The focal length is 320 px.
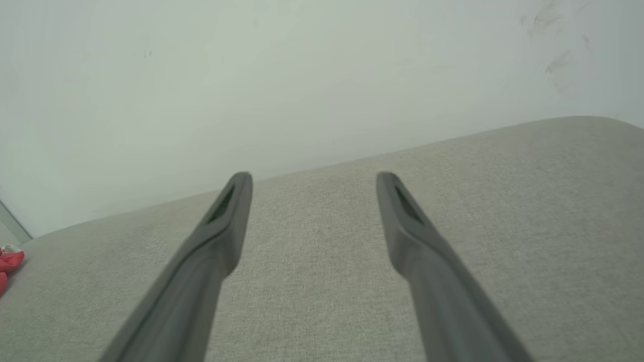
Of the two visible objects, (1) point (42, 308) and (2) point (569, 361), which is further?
(1) point (42, 308)

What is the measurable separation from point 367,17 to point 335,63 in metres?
0.098

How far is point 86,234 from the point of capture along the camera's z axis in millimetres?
537

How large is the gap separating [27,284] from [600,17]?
3.336ft

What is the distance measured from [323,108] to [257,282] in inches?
16.47

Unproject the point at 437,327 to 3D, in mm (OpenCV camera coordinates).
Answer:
(24, 30, 66)

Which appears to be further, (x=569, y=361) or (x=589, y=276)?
(x=589, y=276)

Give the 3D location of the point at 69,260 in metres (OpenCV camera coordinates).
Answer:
(-0.388, 0.123, 0.462)

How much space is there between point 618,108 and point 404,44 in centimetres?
43.7

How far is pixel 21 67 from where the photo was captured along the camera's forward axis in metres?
0.635

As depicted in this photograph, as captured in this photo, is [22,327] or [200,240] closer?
[200,240]

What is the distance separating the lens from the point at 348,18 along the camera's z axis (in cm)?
55.1

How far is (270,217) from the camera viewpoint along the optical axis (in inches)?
15.88

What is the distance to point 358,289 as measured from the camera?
0.276 m

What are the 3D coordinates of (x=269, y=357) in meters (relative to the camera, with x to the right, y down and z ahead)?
(-0.040, 0.137, 0.245)

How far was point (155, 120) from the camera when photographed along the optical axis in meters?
0.679

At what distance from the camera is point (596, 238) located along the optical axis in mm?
260

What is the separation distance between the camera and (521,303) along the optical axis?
23.0 centimetres

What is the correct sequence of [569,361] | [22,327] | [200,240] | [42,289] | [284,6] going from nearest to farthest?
[200,240] < [569,361] < [22,327] < [42,289] < [284,6]

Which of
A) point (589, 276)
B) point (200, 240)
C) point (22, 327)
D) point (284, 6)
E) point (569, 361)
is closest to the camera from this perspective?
point (200, 240)

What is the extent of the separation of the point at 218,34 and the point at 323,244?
1.554 feet

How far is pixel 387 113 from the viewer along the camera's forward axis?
2.082ft

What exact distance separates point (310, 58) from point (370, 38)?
0.117 metres
